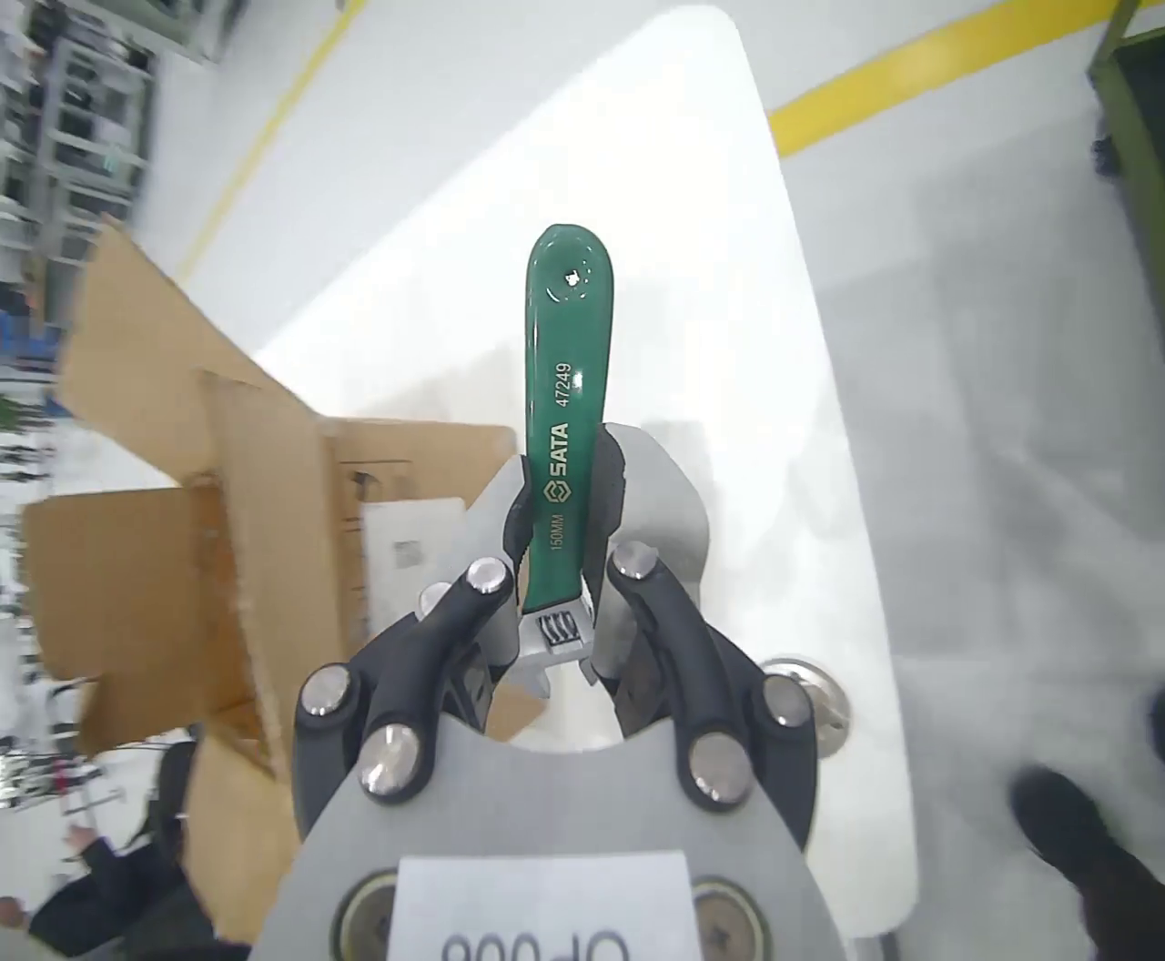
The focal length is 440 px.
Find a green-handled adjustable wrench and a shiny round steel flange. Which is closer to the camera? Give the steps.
Green-handled adjustable wrench: pixel (568, 275), depth ≈ 10.5 cm
Shiny round steel flange: pixel (831, 705), depth ≈ 22.6 cm
Compare the depths: 10.5 < 22.6
Answer: green-handled adjustable wrench
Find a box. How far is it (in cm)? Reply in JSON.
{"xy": [200, 599], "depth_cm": 42.3}
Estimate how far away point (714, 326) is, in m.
0.26
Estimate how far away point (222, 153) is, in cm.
237.5
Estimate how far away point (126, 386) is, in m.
0.29
